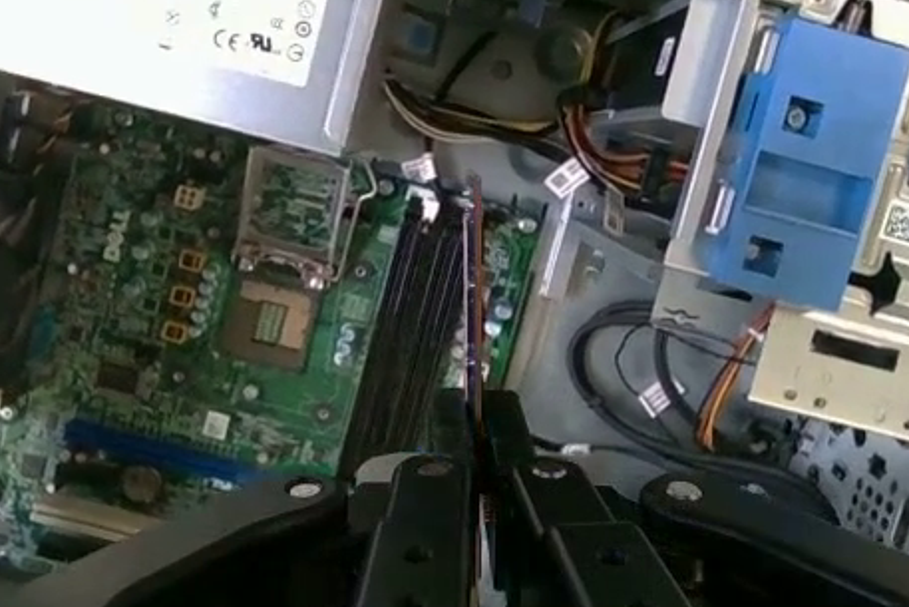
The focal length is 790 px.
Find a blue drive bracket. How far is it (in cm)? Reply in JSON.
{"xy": [808, 136], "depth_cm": 23.4}
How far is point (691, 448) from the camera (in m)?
0.40
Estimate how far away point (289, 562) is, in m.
0.10
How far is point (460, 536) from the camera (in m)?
0.10
